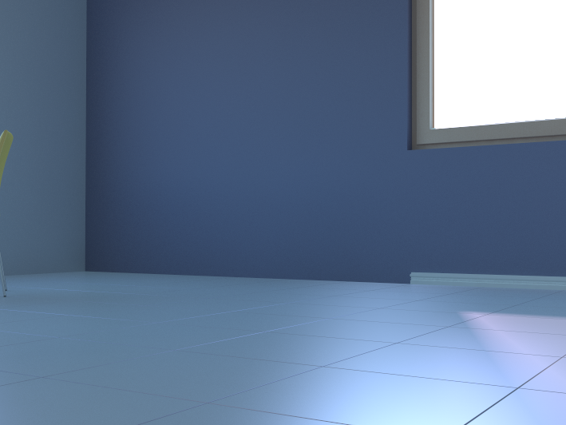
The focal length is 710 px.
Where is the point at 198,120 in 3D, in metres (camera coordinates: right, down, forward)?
(-0.54, -0.59, 4.57)

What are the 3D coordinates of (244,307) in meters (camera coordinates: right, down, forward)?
(-0.14, 0.34, 2.56)

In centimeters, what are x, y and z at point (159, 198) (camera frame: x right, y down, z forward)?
(-81, -9, 474)

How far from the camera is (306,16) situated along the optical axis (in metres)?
4.13

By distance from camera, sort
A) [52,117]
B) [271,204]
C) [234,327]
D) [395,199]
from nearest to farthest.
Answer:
1. [234,327]
2. [395,199]
3. [271,204]
4. [52,117]

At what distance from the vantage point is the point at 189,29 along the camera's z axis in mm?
4631

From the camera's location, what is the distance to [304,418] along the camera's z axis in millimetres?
1007

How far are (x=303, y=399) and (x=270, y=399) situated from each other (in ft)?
0.17

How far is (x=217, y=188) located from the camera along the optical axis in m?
4.47

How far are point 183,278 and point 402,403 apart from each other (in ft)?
10.8

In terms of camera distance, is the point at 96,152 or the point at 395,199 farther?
the point at 96,152

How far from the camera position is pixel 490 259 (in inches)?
137

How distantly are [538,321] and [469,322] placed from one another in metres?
0.21

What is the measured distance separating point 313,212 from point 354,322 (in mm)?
2001

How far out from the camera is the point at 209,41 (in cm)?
454

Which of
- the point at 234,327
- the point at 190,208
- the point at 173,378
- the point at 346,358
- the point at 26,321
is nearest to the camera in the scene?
the point at 173,378

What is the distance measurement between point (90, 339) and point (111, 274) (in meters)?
3.00

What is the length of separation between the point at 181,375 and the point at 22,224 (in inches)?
146

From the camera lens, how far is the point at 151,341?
5.74 feet

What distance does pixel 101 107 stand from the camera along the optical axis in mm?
5063

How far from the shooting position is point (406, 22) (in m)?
3.78

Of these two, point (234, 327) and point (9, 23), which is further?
point (9, 23)

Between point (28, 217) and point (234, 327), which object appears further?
point (28, 217)
